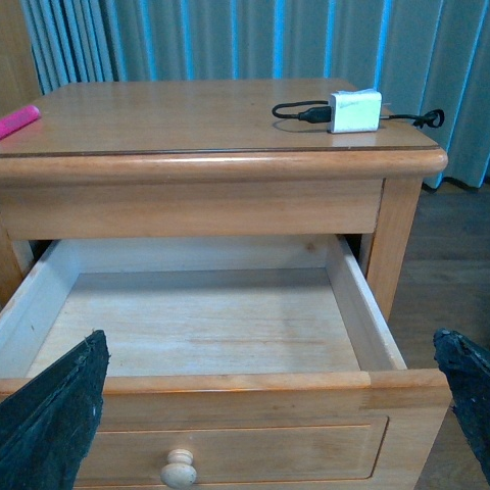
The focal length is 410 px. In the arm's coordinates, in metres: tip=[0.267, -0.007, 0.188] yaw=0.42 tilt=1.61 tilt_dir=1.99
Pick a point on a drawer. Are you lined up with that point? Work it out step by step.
Drawer: at (212, 386)
Spot straight below the gripper: (265, 477)
Gap right in the picture ≈ -0.026 m
Gap up in the picture ≈ 0.108 m
Picture right, in the arm's axes = (cos(yaw), sin(yaw)) = (cos(0.42), sin(0.42)) = (0.913, 0.408)
Picture up, in the arm's axes = (-sin(yaw), cos(yaw)) = (-0.408, 0.913)
Move = gap right × picture right + gap up × picture up = -0.026 × (0.913, 0.408) + 0.108 × (-0.408, 0.913) = (-0.068, 0.088) m
New position = tip + move = (0.267, -0.007) + (-0.068, 0.088) = (0.199, 0.081) m
Distance to move = √((-0.068)² + 0.088²) = 0.111 m
Lined up (within 0.02 m)? 0.111 ≥ 0.02, so no
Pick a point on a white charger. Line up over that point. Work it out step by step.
White charger: at (357, 110)
Spot straight below the gripper: (265, 477)
Gap right in the picture ≈ 0.114 m
Gap up in the picture ≈ 0.342 m
Picture right, in the arm's axes = (cos(yaw), sin(yaw)) = (cos(0.42), sin(0.42)) = (0.913, 0.408)
Picture up, in the arm's axes = (-sin(yaw), cos(yaw)) = (-0.408, 0.913)
Move = gap right × picture right + gap up × picture up = 0.114 × (0.913, 0.408) + 0.342 × (-0.408, 0.913) = (-0.035, 0.359) m
New position = tip + move = (0.267, -0.007) + (-0.035, 0.359) = (0.232, 0.352) m
Distance to move = √((-0.035)² + 0.359²) = 0.361 m
Lined up to begin with (within 0.02 m)? 0.361 ≥ 0.02, so no
